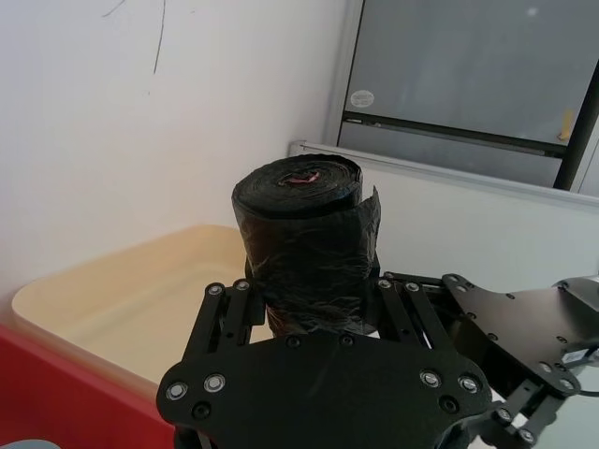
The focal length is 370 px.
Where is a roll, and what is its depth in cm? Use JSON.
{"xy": [309, 228], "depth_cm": 14.2}
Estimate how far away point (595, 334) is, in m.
0.204
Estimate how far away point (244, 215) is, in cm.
14.7
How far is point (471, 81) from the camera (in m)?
0.975
